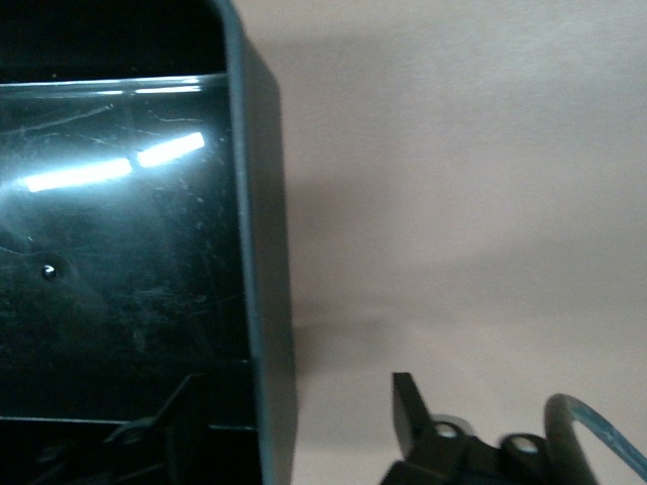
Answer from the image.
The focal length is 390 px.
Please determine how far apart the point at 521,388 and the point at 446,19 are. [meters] 0.214
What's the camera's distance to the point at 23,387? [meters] 0.253
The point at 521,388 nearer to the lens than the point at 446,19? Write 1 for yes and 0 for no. 0
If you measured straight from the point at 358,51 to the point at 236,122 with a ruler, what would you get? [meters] 0.121
